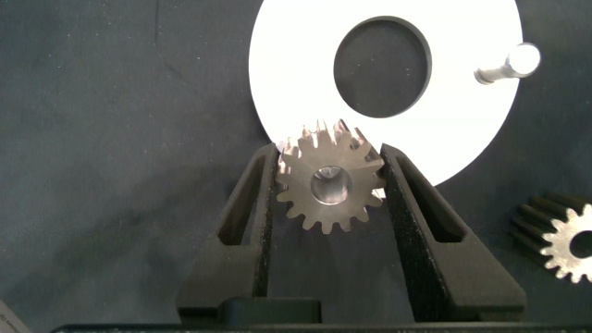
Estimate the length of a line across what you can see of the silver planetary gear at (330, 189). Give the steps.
Actual span ≈ 3.7 cm
Edge pixels: (328, 128), (332, 225)
Span in pixels = √((332 − 328)² + (225 − 128)²) = 97 px
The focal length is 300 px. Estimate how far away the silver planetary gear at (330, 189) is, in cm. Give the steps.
Distance = focal length × actual span ÷ span in pixels = 300 × 3.7 ÷ 97 = 11.4 cm
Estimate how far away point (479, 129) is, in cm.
15.7
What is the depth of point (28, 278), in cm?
19.9
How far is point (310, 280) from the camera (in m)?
0.188
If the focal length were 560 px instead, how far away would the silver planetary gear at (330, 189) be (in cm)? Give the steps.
Distance = focal length × actual span ÷ span in pixels = 560 × 3.7 ÷ 97 = 21.4 cm
